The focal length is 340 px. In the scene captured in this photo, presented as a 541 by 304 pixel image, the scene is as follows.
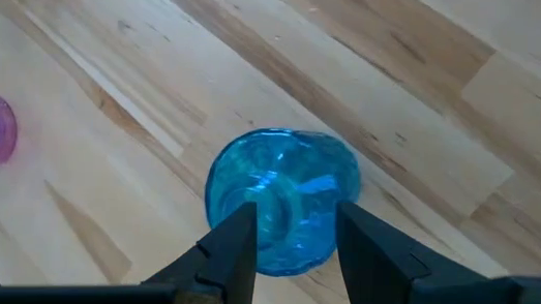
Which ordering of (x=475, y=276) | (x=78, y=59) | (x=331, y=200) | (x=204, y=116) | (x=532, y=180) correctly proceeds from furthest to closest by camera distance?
(x=78, y=59) → (x=204, y=116) → (x=532, y=180) → (x=331, y=200) → (x=475, y=276)

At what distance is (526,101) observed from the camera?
180 millimetres

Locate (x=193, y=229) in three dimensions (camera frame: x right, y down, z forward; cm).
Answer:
(-5.7, 5.7, 24.8)

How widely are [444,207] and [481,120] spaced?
0.05 metres

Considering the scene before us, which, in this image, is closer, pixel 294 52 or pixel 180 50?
pixel 294 52

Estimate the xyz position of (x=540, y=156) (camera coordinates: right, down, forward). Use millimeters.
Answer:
(144, 3, 178)

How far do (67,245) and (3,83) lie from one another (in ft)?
0.54

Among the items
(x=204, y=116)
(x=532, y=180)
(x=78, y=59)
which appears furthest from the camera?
(x=78, y=59)

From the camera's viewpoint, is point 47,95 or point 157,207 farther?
point 47,95

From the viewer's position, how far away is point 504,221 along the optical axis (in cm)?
18.5

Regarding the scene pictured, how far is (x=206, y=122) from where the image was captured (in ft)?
0.79

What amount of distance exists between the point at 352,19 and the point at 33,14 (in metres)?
0.28

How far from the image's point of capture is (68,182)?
0.28 metres

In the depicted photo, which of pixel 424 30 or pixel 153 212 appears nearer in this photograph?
pixel 424 30

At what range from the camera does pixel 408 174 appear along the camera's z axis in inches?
7.86

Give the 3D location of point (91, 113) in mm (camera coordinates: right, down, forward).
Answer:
(-148, -32, 274)

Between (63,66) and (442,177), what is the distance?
30.2 cm

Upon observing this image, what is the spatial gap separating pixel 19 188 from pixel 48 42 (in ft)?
0.45

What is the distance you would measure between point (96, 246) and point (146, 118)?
0.12 meters

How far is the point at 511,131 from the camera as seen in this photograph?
182 mm

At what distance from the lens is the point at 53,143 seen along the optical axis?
0.948 ft

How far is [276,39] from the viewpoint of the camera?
22.1 cm

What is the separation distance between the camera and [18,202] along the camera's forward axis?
307mm
